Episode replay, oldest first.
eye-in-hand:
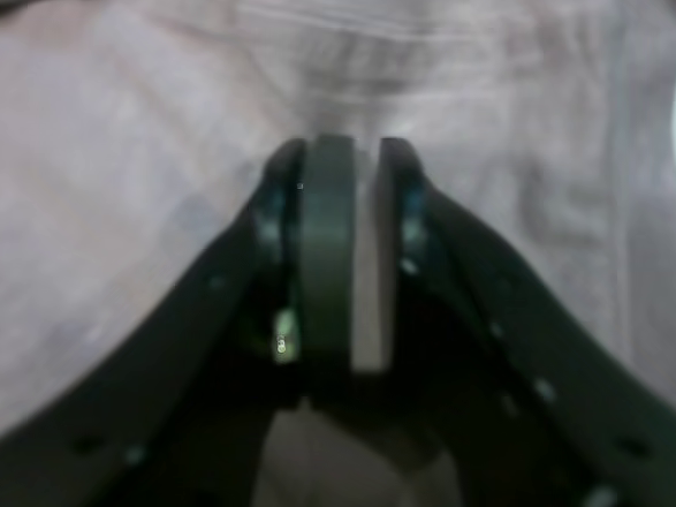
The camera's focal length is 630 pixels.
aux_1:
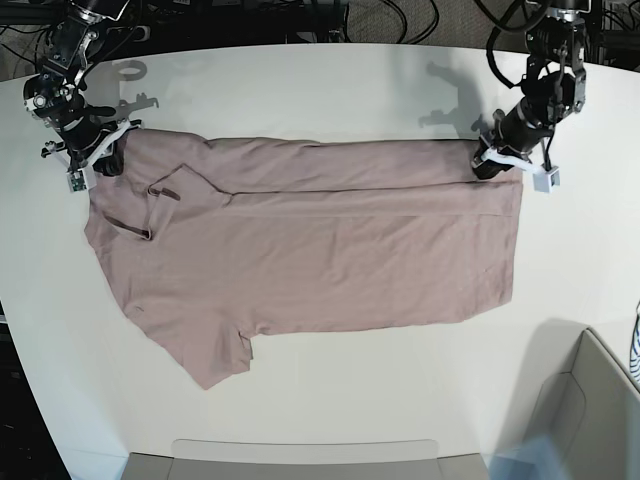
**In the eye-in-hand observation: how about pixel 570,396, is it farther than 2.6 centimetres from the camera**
yes

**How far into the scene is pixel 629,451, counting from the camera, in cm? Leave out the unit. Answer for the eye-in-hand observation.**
5.4

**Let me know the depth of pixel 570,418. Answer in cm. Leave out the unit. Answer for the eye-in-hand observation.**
5.8

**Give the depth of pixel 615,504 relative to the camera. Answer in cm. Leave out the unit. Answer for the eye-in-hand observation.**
5.0

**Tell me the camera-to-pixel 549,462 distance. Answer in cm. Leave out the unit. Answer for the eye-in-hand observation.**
5.9

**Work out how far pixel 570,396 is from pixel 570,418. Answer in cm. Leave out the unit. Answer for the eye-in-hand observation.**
0.3

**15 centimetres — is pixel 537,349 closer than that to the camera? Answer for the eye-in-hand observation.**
yes

